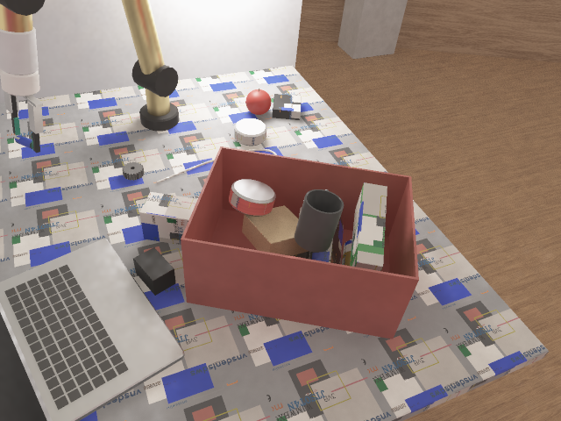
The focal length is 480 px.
The mug seen at <316, 222> lies at roughly 79.0 centimetres from the camera.
Along the camera's viewing axis, the box seen at <273, 231> is 85.5 centimetres out.
Measured from the camera, the gear seen at <132, 171> is 110.9 centimetres away.
The distance between the camera and the laptop seen at <77, 337> comes out to 79.7 centimetres.
The distance from the point at <314, 295> to the point at <544, 407> is 145.5 centimetres.
A straight line from the laptop seen at <77, 337> to the gear seen at <132, 171> would be 43.4 centimetres long.
Between the point at <544, 407> and the point at <124, 382>, the more distant from the lens is the point at <544, 407>.
The difference in camera distance, the point at <526, 306> minus the point at <290, 315>, is 124.9 centimetres.
